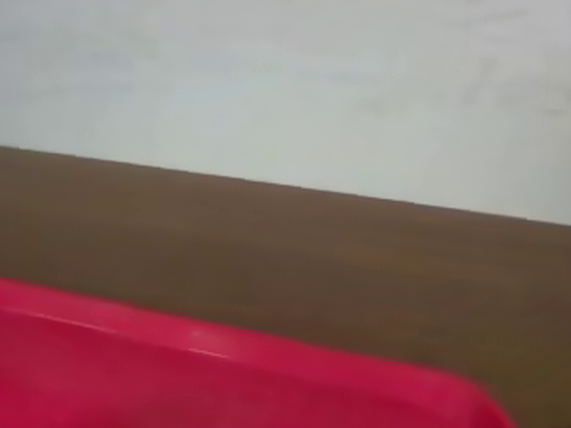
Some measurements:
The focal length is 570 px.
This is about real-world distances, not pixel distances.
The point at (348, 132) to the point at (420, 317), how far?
That's roughly 25.2 cm.
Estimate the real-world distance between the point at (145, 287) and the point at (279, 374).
About 14.3 cm, straight-line.
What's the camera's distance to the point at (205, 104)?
Roughly 63.8 cm from the viewpoint.
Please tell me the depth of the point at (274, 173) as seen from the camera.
I'd estimate 64.9 cm.
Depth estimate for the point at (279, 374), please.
35.6 cm, roughly.
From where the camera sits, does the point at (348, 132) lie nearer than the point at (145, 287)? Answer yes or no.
No.
